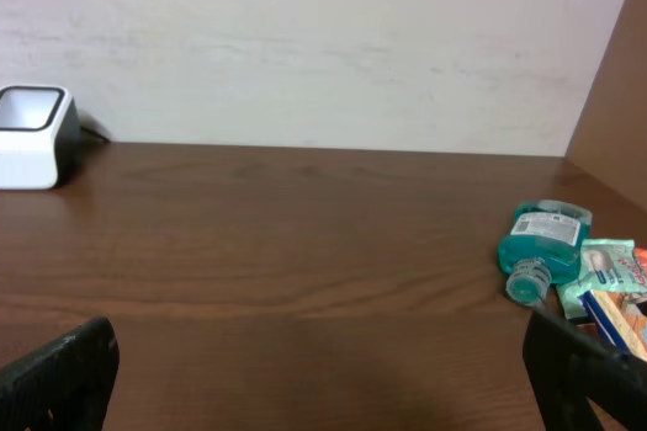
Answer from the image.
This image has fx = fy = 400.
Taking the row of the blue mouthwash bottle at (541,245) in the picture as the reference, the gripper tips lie below it.
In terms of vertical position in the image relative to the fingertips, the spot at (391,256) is further up.
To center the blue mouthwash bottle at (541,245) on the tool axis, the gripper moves 21.6 centimeters right and 12.1 centimeters down.
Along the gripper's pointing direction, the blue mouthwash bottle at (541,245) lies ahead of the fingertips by 26.2 centimeters.
